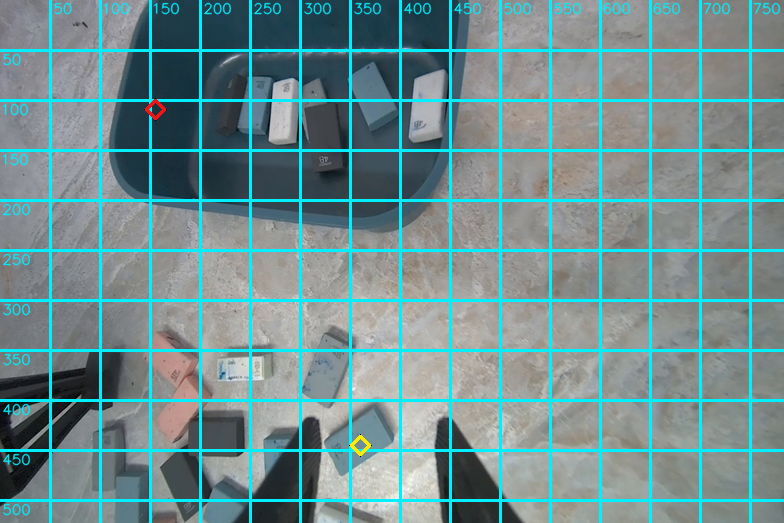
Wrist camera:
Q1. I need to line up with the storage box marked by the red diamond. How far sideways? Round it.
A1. 7 in to the left

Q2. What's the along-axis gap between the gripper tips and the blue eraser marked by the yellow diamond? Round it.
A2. ~3 in

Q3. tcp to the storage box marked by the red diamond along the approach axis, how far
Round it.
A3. ~8 in

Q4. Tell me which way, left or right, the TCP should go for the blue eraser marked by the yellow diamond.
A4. Left

